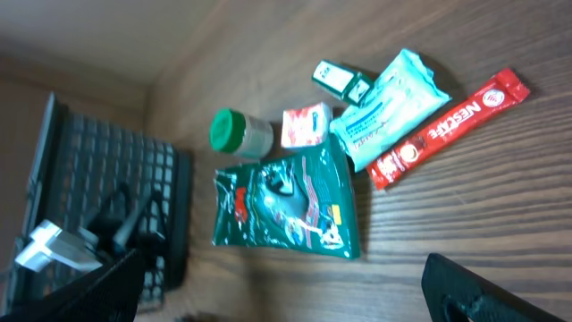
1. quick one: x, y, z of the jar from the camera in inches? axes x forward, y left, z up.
(16.7, 2.4, 1.5)
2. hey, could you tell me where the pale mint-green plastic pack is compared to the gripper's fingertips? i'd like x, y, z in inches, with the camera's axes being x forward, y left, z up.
(7.5, -4.7, 3.7)
